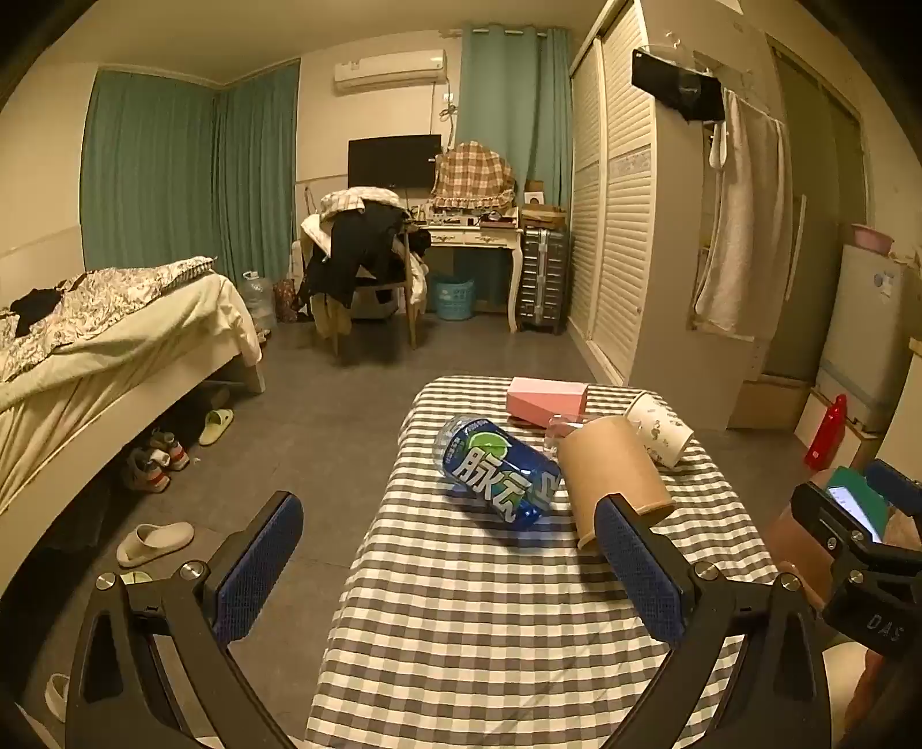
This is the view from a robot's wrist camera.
Which way should a virtual pan shift the view, right or left, so that the white patterned paper cup at pixel <660, 430> drifts toward the centre?
1. right 2. left
Answer: 1
Which side of the blue drink bottle at pixel <498, 470>, left or right as the camera sees it, would you poke so that it slides closer to the white patterned paper cup at pixel <660, 430>?
1. right 2. left
Answer: 2
A list sorted from nearest to farthest from the camera puts the brown paper cup at pixel <613, 475> before the white patterned paper cup at pixel <660, 430>. Is that order wrong or correct?
1. wrong 2. correct
Answer: 2
